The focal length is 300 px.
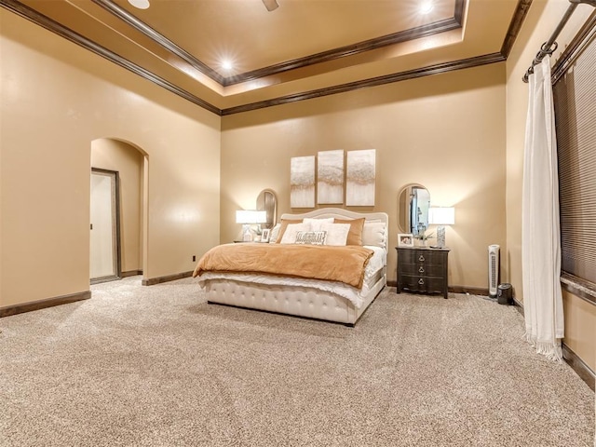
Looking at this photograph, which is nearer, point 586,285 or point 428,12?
point 586,285

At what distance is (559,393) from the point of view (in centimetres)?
178

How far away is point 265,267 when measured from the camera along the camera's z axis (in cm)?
320

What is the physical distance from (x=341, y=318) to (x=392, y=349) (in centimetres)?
64

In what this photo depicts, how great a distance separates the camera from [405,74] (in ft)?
15.2

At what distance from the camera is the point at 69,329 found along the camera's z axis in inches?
111

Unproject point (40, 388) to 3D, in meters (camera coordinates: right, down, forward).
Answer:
(-1.58, 1.01, 1.81)

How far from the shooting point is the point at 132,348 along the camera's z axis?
7.86 ft

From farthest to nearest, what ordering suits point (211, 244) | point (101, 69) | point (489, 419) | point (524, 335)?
1. point (211, 244)
2. point (101, 69)
3. point (524, 335)
4. point (489, 419)

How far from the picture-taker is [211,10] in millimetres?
3541

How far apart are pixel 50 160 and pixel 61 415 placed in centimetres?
315

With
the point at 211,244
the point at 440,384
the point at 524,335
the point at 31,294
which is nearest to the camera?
the point at 440,384

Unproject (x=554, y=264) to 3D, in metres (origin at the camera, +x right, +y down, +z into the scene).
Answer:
(1.93, 0.31, 2.23)

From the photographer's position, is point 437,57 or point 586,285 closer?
point 586,285

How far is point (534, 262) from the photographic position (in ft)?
7.64

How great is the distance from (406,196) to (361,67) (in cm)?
208

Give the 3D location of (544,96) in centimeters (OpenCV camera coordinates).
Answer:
(196, -101, 236)

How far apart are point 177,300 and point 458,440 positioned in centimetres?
343

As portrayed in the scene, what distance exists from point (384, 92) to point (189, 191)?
3.84 meters

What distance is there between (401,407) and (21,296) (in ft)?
13.2

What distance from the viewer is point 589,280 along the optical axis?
200 centimetres

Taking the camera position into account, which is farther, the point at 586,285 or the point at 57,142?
the point at 57,142

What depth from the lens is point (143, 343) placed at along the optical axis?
2.51 metres
